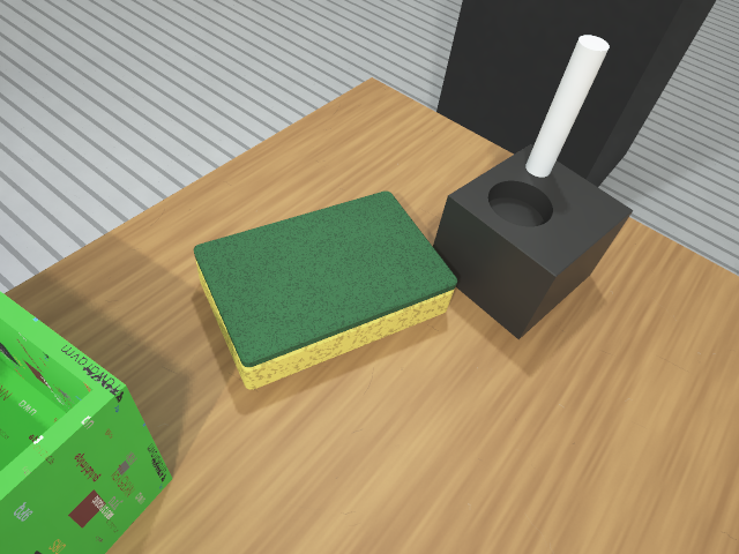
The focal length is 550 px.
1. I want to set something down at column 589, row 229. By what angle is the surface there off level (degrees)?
0
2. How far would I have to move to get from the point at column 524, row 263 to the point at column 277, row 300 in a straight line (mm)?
113
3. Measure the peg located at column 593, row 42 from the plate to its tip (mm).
69
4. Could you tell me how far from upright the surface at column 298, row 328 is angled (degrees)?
90
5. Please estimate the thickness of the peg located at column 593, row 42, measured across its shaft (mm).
13
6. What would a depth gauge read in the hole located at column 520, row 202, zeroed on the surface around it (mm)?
12
